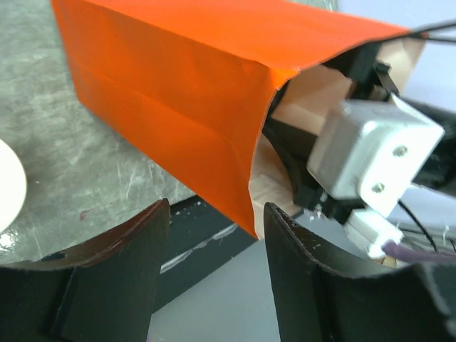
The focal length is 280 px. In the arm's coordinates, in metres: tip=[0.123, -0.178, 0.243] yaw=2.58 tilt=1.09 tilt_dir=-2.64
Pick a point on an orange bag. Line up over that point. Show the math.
Orange bag: at (182, 75)
Where the gripper would land: (86, 187)
Gap right in the image ≈ -0.009 m (as if seen from straight overhead; perspective puts the point's pixel right of the landing spot)
Gap up in the image ≈ 0.072 m
Image right, in the arm's axes = (cos(yaw), sin(yaw)) = (cos(2.58), sin(2.58)) = (-0.846, 0.533)
Image up, in the arm's axes = (-sin(yaw), cos(yaw)) = (-0.533, -0.846)
Move = gap right * image right + gap up * image up = -0.009 * (-0.846, 0.533) + 0.072 * (-0.533, -0.846) = (-0.031, -0.066) m
Target = tip + move = (0.123, -0.178) + (-0.031, -0.066) = (0.092, -0.244) m
Distance to move = sqrt((-0.031)^2 + (-0.066)^2) = 0.073 m
Lined up already (within 0.02 m)? 0.073 >= 0.02, so no
